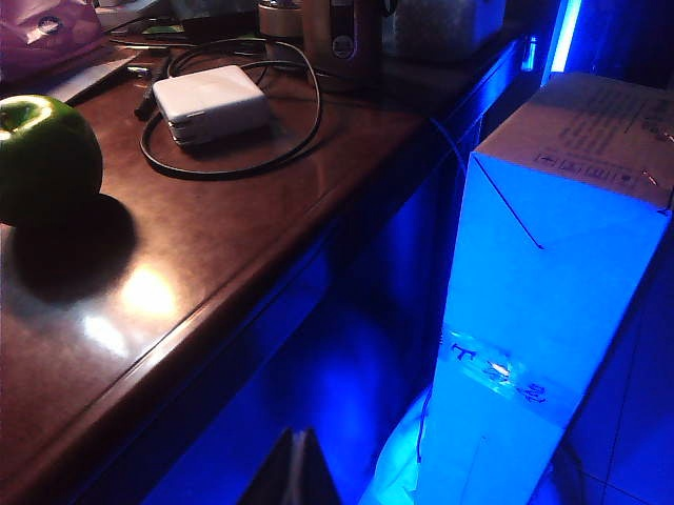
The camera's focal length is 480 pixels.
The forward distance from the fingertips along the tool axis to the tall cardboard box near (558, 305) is 198 mm.
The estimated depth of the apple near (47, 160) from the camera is 277 mm.
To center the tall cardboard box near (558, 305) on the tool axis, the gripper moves 150 mm to the right and 119 mm down.
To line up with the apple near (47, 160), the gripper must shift left.
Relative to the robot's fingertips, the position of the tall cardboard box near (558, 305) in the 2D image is higher.
